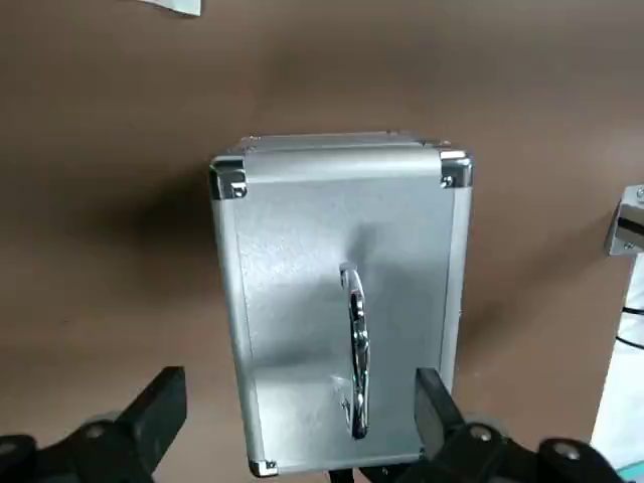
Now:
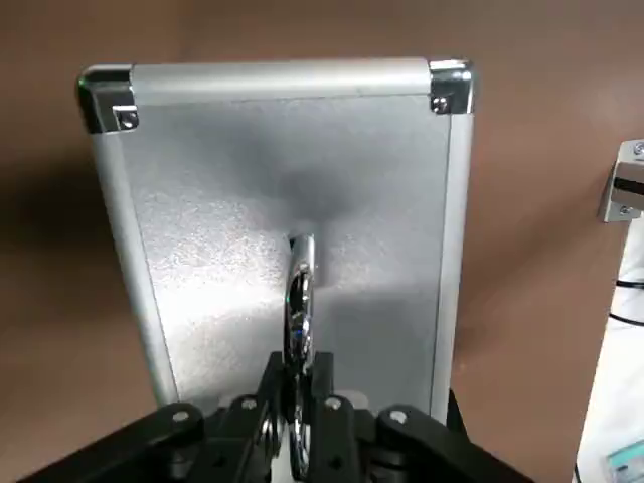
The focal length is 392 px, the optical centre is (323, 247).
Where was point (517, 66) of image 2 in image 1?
[530, 124]
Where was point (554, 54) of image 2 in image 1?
[563, 114]
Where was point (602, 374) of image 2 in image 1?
[610, 392]
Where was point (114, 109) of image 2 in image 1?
[231, 185]
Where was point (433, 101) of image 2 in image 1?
[442, 179]
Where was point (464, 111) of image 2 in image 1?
[464, 186]
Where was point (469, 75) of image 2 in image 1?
[468, 162]
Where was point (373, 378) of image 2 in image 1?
[395, 372]
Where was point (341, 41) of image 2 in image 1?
[382, 105]
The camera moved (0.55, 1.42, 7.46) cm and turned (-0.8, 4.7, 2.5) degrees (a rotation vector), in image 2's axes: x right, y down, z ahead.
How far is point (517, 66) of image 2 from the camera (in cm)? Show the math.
Match in image 1: (530, 124)
Lens distortion: small
Corrected for the turn = (530, 124) rotated by (0.8, -4.7, -2.5) degrees = (486, 115)
Shift in y = 115 − 66 = 49 px
Pixels from centre = 115 − 247 = -132 px
Depth = (focal length × move down − pixels from centre × move ahead) / shift = (392 × 1.42 − (-132) × 7.46) / 49 = (556.64 − (-984.72)) / 49 = 1541.36 / 49 = 31.5 cm
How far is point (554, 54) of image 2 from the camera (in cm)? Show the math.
Match in image 1: (563, 114)
Lens distortion: small
Corrected for the turn = (563, 114) rotated by (0.8, -4.7, -2.5) degrees = (516, 105)
Shift in y = 105 − 54 = 51 px
Pixels from centre = 105 − 247 = -142 px
Depth = (focal length × move down − pixels from centre × move ahead) / shift = (392 × 1.42 − (-142) × 7.46) / 51 = (556.64 − (-1059.32)) / 51 = 1615.96 / 51 = 31.7 cm
